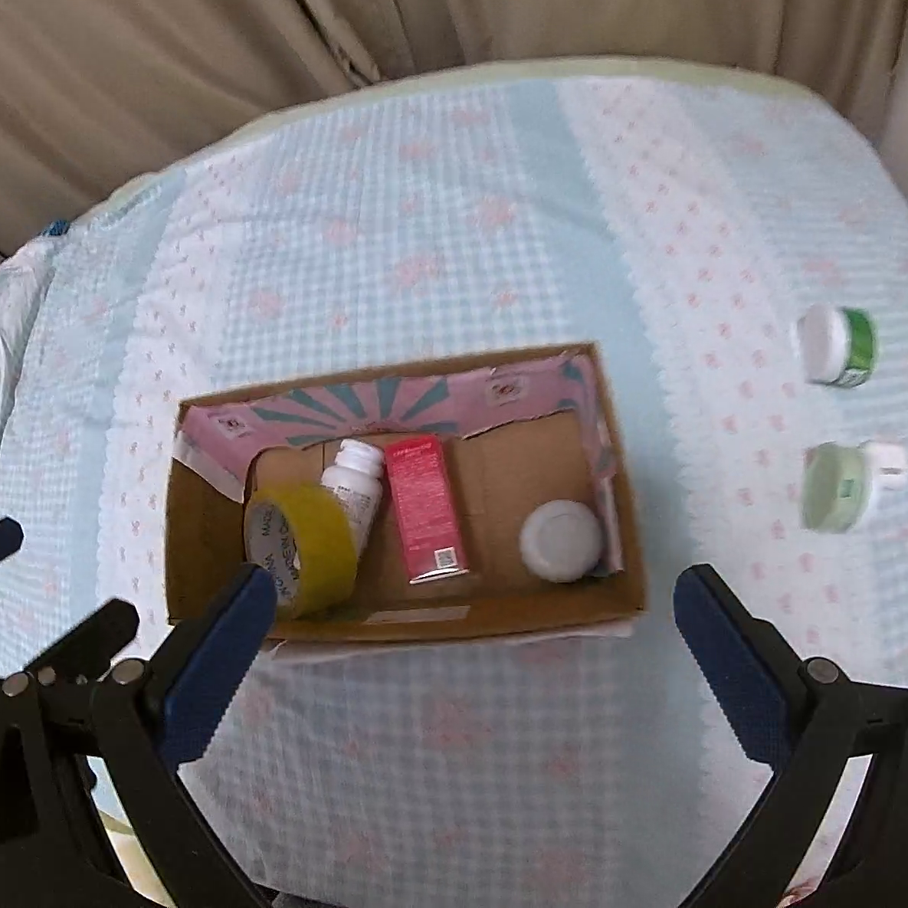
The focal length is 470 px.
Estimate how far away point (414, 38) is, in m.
0.605
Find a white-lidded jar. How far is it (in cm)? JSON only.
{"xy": [562, 541], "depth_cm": 30.2}
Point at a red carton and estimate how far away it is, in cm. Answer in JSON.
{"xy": [429, 514], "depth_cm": 32.7}
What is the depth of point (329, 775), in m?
0.298
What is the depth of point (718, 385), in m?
0.363
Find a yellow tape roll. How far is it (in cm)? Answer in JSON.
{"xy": [303, 555], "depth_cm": 27.8}
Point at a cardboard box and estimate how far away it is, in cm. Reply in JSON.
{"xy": [394, 601], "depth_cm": 33.7}
